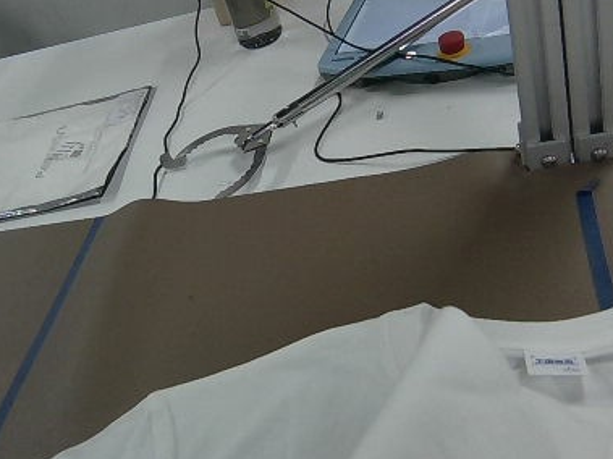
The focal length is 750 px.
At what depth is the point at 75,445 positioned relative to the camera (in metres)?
0.48

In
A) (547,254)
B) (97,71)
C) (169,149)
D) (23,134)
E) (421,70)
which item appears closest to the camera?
(547,254)

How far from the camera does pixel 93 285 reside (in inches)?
23.51

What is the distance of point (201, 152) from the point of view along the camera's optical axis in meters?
0.91

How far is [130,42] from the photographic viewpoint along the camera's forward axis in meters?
1.26

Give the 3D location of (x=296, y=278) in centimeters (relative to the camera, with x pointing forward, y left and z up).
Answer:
(53.8, 0.7, -3.5)

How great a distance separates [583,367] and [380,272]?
15.1 cm

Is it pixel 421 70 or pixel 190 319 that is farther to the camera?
pixel 421 70

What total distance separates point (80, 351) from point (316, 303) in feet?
0.59

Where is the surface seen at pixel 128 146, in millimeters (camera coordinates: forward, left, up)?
(978, 237, 111)

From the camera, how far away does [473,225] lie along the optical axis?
0.53 m

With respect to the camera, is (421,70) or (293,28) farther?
(293,28)

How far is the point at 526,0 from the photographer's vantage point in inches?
18.27

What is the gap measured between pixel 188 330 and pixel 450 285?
18.3 centimetres

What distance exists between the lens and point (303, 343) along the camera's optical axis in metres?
0.49

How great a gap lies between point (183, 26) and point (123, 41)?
118mm

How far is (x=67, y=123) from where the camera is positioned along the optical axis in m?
1.08

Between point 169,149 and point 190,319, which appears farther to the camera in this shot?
point 169,149

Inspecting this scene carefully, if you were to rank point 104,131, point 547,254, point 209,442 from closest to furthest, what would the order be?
point 209,442 < point 547,254 < point 104,131

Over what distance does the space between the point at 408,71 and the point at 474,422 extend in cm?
65.7

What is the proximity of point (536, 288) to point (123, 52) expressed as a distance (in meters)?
0.94

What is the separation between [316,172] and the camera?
817 millimetres

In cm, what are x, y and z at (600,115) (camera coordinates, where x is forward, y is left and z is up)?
(51.7, -19.8, 7.7)
